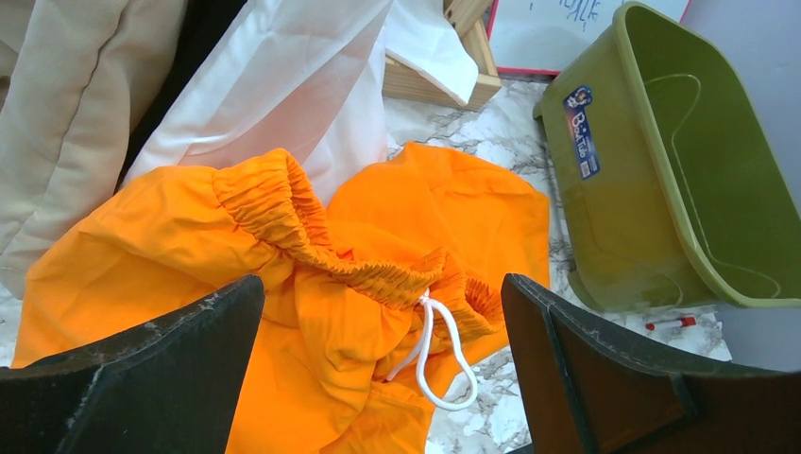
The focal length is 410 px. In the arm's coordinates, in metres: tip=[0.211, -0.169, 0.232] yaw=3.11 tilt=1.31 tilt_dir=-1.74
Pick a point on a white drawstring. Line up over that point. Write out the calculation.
White drawstring: at (429, 303)
Going straight down, the gripper lands at: (280, 344)
Gap right in the picture ≈ 0.077 m
Gap up in the picture ≈ 0.021 m
Picture right, in the arm's axes = (cos(yaw), sin(yaw)) = (cos(3.11), sin(3.11)) = (-1.000, 0.032)
Picture up, in the arm's axes = (-sin(yaw), cos(yaw)) = (-0.032, -1.000)
Move = gap right * picture right + gap up * picture up = 0.077 * (-1.000, 0.032) + 0.021 * (-0.032, -1.000) = (-0.078, -0.019) m
New position = tip + move = (0.211, -0.169) + (-0.078, -0.019) = (0.133, -0.188) m
Distance to move = sqrt((-0.078)^2 + (-0.019)^2) = 0.080 m
Lined up already (within 0.02 m)? 0.080 >= 0.02, so no
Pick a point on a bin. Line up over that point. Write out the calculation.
Bin: at (682, 213)
Going straight down, the gripper lands at: (280, 344)
Gap right in the picture ≈ 0.334 m
Gap up in the picture ≈ 0.124 m
Picture right, in the arm's axes = (cos(yaw), sin(yaw)) = (cos(3.11), sin(3.11)) = (-1.000, 0.032)
Picture up, in the arm's axes = (-sin(yaw), cos(yaw)) = (-0.032, -1.000)
Move = gap right * picture right + gap up * picture up = 0.334 * (-1.000, 0.032) + 0.124 * (-0.032, -1.000) = (-0.338, -0.113) m
New position = tip + move = (0.211, -0.169) + (-0.338, -0.113) = (-0.127, -0.282) m
Distance to move = sqrt((-0.338)^2 + (-0.113)^2) = 0.356 m
Lined up already (within 0.02 m)? 0.356 >= 0.02, so no
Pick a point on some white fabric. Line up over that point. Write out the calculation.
White fabric: at (281, 92)
Going straight down, the gripper lands at: (280, 344)
Gap right in the picture ≈ -0.038 m
Gap up in the picture ≈ 0.117 m
Picture right, in the arm's axes = (cos(yaw), sin(yaw)) = (cos(3.11), sin(3.11)) = (-1.000, 0.032)
Picture up, in the arm's axes = (-sin(yaw), cos(yaw)) = (-0.032, -1.000)
Move = gap right * picture right + gap up * picture up = -0.038 * (-1.000, 0.032) + 0.117 * (-0.032, -1.000) = (0.034, -0.118) m
New position = tip + move = (0.211, -0.169) + (0.034, -0.118) = (0.245, -0.287) m
Distance to move = sqrt(0.034^2 + (-0.118)^2) = 0.123 m
Lined up already (within 0.02 m)? 0.123 >= 0.02, so no
